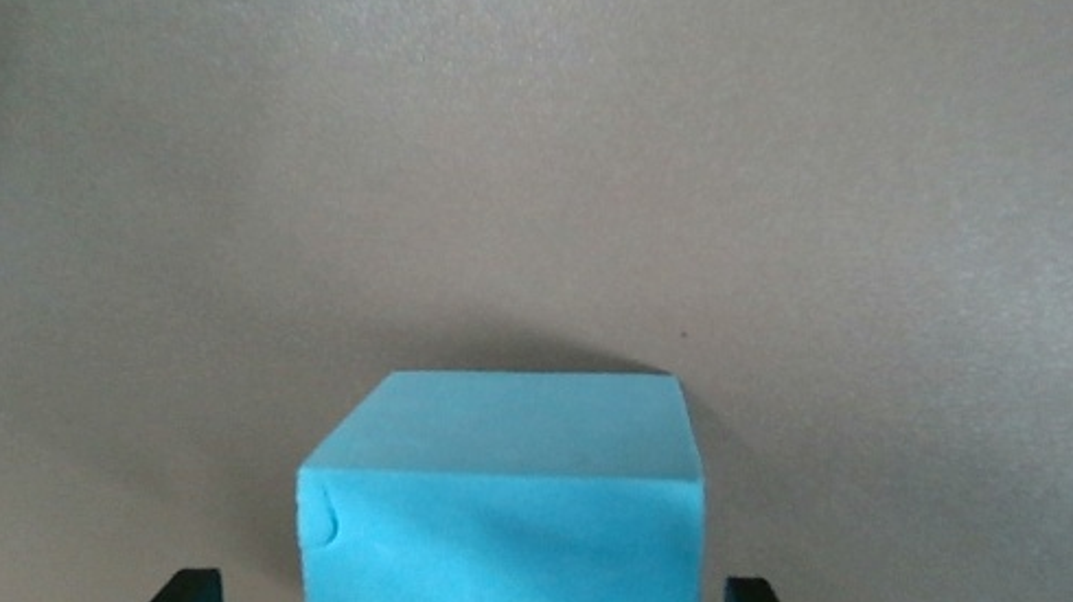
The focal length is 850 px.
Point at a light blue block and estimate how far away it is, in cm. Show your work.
Location: (500, 524)
Opposite edges: (307, 593), (697, 593)
Size in the image = 697 - 307 = 390 px
Actual size ≈ 6.0 cm
Depth = focal length × actual size / size in the image = 850 × 6.0 / 390 = 13.1 cm
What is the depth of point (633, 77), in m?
0.173
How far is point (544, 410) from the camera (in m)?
0.158
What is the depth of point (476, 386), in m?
0.173
